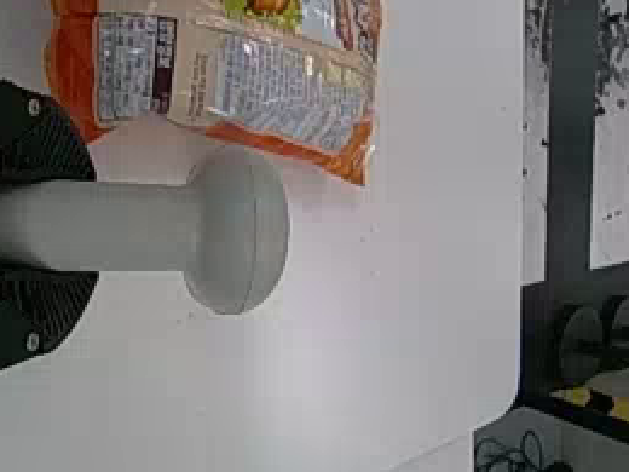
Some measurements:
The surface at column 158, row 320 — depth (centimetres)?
I'd say 33.1 centimetres.
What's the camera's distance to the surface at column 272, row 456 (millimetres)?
I'd estimate 397 millimetres.
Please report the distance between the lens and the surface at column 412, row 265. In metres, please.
Maybe 0.473 metres.
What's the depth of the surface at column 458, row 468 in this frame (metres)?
0.603 metres, roughly.
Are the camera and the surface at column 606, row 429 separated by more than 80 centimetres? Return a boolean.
True
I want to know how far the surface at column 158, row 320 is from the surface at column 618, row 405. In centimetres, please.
About 219.7 centimetres.
